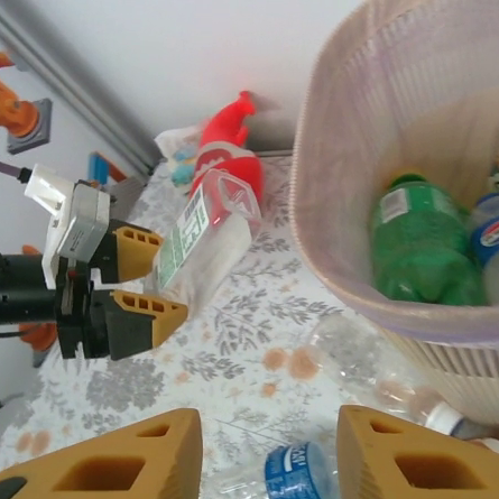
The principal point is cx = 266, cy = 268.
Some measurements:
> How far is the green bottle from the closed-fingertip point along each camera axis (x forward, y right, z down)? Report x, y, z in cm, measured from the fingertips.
(16.8, 8.9, -5.0)
